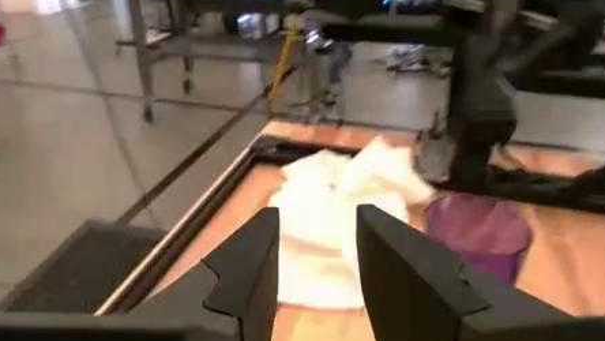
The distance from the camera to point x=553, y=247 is 61 centimetres.
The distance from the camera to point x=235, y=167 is 77 centimetres.
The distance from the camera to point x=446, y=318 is 6 centimetres.
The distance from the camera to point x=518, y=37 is 36 centimetres.
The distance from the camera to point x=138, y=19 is 284 centimetres.
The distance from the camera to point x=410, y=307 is 8 centimetres.
